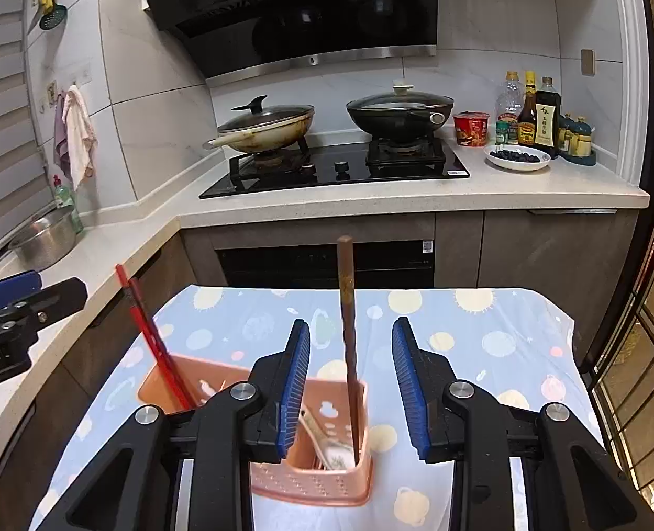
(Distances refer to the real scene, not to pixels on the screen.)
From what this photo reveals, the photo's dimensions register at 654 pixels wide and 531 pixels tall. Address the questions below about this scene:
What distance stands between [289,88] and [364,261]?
30.72 inches

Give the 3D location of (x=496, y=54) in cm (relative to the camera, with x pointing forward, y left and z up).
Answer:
(90.1, -62.3, 78.8)

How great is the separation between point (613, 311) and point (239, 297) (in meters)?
1.137

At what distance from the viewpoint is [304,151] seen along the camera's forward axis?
42.61 inches

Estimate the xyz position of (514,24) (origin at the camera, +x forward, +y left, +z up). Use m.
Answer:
(0.811, -0.691, 0.903)

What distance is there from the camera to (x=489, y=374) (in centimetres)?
35.2

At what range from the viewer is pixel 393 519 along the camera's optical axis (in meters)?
0.233

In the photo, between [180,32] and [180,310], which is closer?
[180,310]

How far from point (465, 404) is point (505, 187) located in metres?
0.738

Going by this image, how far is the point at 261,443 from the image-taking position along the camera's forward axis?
66 millimetres

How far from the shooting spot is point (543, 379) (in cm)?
32.2

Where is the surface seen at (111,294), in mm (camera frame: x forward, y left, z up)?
(591, 468, -69)

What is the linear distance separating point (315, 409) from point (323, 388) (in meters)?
0.034

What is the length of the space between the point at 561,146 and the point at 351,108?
71.0 cm

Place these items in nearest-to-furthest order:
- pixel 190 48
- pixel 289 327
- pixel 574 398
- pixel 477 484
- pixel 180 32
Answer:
pixel 477 484 → pixel 574 398 → pixel 289 327 → pixel 180 32 → pixel 190 48

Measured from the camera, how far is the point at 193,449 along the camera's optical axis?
6.8 centimetres

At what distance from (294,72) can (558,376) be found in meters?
1.242

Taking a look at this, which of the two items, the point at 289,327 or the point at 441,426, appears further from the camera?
the point at 289,327

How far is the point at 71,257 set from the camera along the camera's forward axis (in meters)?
0.725

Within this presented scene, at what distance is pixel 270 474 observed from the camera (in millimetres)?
224

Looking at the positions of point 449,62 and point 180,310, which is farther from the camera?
point 449,62

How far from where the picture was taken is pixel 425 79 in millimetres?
1019

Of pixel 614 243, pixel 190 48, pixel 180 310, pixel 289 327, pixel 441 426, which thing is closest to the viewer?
pixel 441 426
